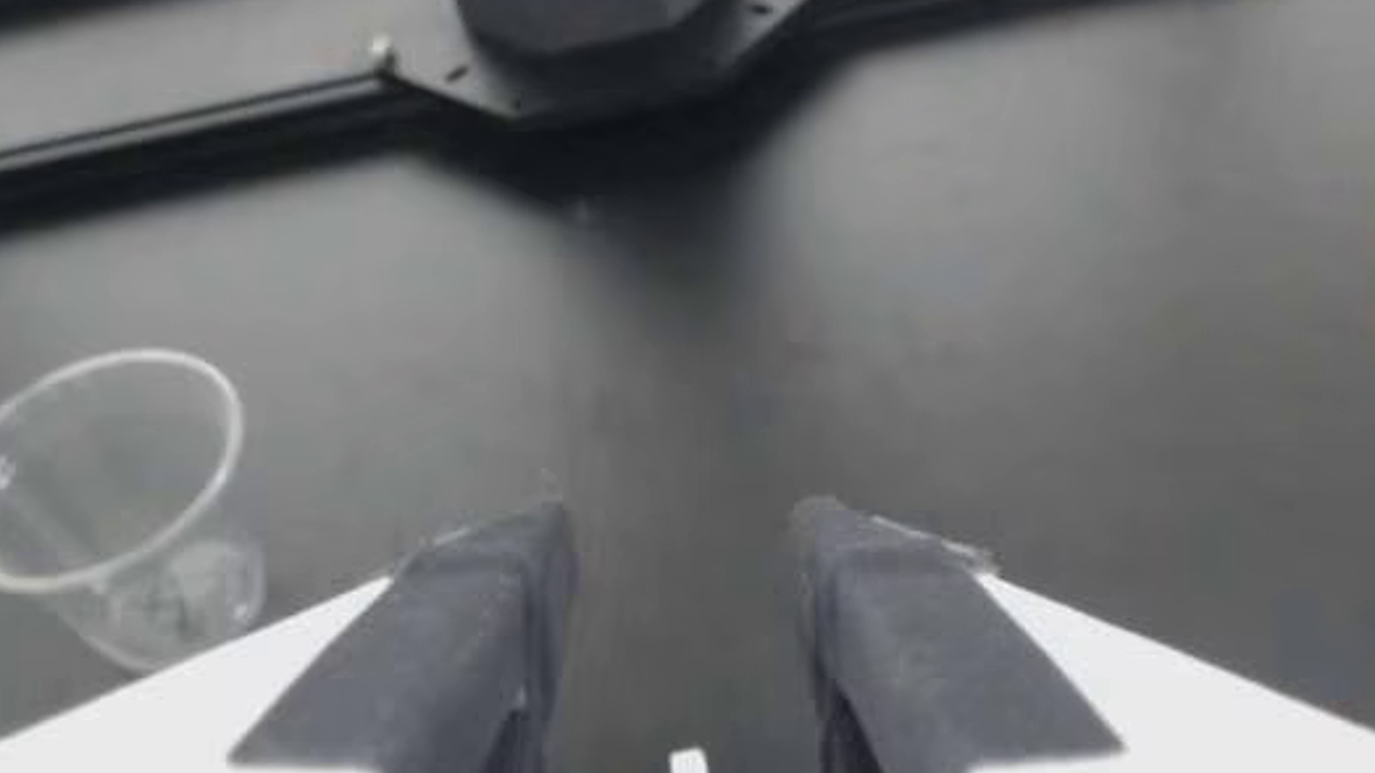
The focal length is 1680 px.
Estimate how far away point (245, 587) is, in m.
0.526
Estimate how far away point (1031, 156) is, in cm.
60.1
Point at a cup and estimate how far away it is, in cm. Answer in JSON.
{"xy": [77, 506], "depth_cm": 53.9}
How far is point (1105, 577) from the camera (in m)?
0.484
